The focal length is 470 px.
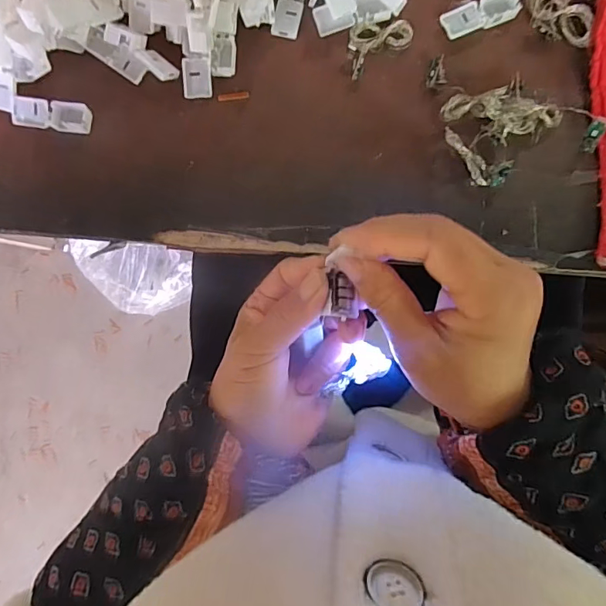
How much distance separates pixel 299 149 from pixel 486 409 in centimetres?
21.3

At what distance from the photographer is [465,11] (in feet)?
1.039

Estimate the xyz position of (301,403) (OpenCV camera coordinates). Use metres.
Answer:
(0.000, 0.055, 0.270)

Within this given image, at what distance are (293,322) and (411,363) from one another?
0.062 metres

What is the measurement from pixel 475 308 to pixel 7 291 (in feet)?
3.747

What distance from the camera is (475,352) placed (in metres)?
0.217

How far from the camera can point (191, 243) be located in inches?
13.18

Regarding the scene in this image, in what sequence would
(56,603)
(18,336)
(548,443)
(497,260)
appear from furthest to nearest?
(18,336) > (56,603) > (548,443) > (497,260)

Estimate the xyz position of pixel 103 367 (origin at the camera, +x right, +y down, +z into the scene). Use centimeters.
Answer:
(-44.3, 13.7, 107.5)

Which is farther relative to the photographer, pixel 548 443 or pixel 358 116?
pixel 358 116

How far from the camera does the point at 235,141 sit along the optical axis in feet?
1.096

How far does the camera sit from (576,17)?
0.315 m

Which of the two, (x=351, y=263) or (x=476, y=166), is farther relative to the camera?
(x=476, y=166)

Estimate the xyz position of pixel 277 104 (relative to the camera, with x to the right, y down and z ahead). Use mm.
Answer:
(-18, -147, 333)

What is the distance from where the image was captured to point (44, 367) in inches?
42.64

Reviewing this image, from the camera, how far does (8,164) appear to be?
34.0cm

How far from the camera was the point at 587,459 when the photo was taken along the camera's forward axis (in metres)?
0.233

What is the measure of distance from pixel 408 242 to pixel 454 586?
138mm

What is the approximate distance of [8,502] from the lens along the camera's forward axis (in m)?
1.087

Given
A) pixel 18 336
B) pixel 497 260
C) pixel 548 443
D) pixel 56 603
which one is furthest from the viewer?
pixel 18 336

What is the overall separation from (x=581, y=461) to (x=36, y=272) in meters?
1.121

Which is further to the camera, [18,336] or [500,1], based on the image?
[18,336]

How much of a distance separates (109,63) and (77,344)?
87.1 cm
